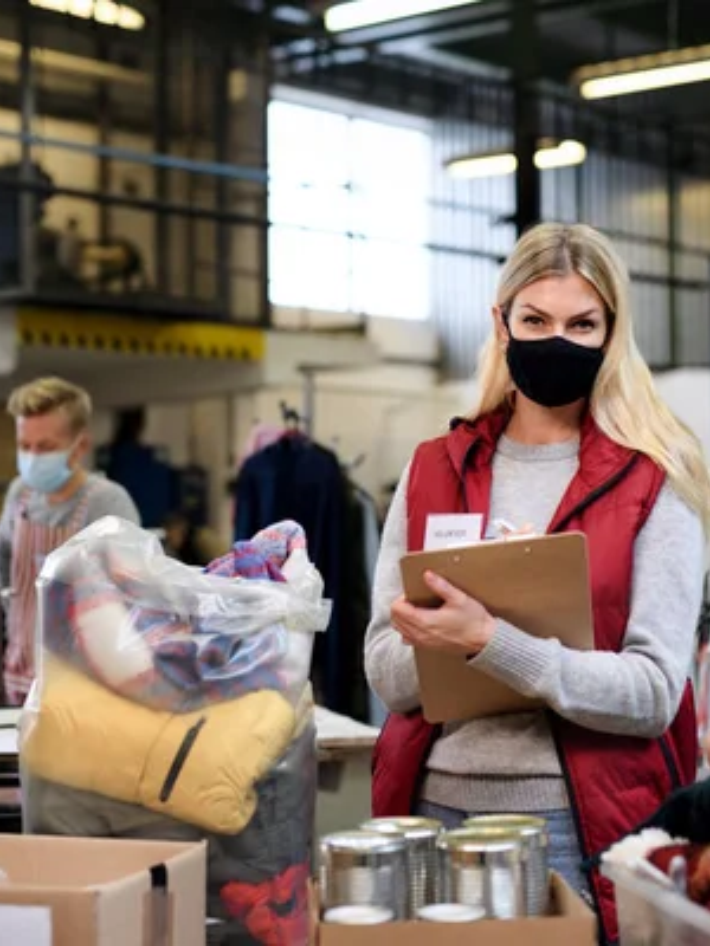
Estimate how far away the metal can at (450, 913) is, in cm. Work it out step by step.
Opposite edges: (416, 912), (485, 912)
True span ≈ 6.3 cm
Apparent span = 485 - 416 = 69 px
Focal length ≈ 1630 px
Distance from the camera = focal length × true span / apparent span = 1630 × 6.3 / 69 = 148.8 cm
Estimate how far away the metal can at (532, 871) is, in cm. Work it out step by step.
Opposite edges: (475, 815), (545, 915)
True span ≈ 11.6 cm
Apparent span = √((545 - 475)² + (915 - 815)²) = 122 px
Distance from the camera = focal length × true span / apparent span = 1630 × 11.6 / 122 = 155.0 cm
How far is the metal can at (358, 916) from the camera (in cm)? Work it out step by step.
Opposite edges: (323, 915), (393, 915)
True span ≈ 6.3 cm
Apparent span = 393 - 323 = 70 px
Distance from the camera = focal length × true span / apparent span = 1630 × 6.3 / 70 = 146.7 cm
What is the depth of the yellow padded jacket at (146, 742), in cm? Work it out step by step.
Opposite edges: (24, 711), (295, 737)
True span ≈ 29.2 cm
Apparent span = √((295 - 24)² + (737 - 711)²) = 272 px
Distance from the camera = focal length × true span / apparent span = 1630 × 29.2 / 272 = 175.0 cm
